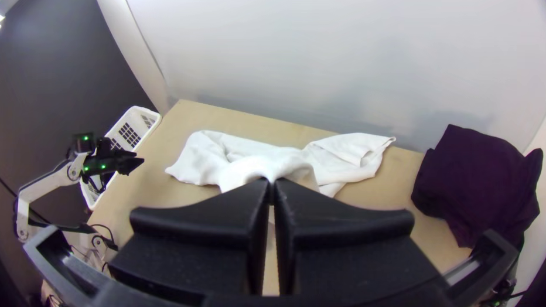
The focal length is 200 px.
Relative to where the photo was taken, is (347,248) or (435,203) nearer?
(347,248)

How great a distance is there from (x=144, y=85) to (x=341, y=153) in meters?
1.63

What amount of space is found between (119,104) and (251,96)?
1303 mm

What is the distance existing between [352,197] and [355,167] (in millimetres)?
75

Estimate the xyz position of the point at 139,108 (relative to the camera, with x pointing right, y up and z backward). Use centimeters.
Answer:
(-73.8, 22.6, -90.9)

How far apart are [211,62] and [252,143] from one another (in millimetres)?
436

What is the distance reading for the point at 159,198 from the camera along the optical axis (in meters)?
0.55

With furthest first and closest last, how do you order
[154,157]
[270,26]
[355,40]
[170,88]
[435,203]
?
[170,88] → [154,157] → [270,26] → [355,40] → [435,203]

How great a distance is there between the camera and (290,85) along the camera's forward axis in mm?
664

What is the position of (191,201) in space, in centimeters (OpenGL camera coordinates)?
(-22.8, -14.1, -52.4)

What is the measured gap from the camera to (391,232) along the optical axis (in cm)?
4.0

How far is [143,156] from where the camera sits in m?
0.68

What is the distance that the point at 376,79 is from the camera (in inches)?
18.98

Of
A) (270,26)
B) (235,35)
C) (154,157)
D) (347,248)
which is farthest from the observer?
(154,157)

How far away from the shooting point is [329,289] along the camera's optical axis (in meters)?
0.03

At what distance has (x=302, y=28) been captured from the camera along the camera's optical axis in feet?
1.53

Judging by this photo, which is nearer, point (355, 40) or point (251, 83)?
point (355, 40)

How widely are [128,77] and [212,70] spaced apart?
1110 millimetres

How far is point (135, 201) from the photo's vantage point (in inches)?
21.93

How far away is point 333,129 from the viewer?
2.398ft

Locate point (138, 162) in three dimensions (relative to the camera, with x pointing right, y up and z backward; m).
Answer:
(-0.396, -0.039, -0.500)

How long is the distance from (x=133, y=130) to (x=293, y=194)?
4.092ft

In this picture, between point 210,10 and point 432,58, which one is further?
point 210,10
